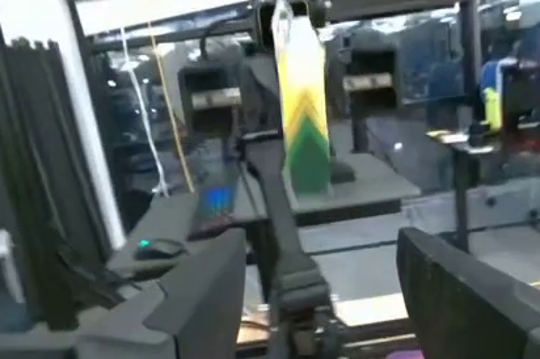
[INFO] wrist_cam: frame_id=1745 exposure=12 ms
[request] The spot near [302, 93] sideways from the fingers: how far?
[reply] Left by 2 millimeters
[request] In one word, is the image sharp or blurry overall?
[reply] Blurry
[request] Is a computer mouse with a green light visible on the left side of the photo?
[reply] Yes, it is.
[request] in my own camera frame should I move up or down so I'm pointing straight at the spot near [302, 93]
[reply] Up
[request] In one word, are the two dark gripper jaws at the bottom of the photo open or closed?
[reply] Open
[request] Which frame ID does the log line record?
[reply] Frame ID 1745
